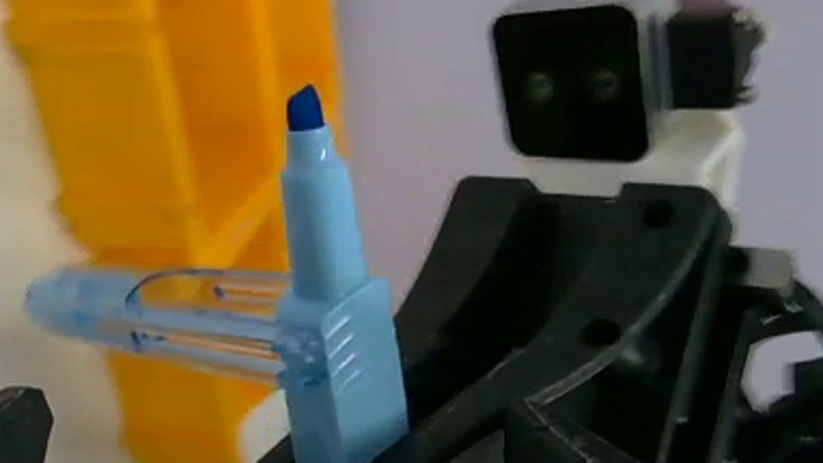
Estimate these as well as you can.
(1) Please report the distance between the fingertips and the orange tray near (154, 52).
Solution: Close to 257 millimeters.
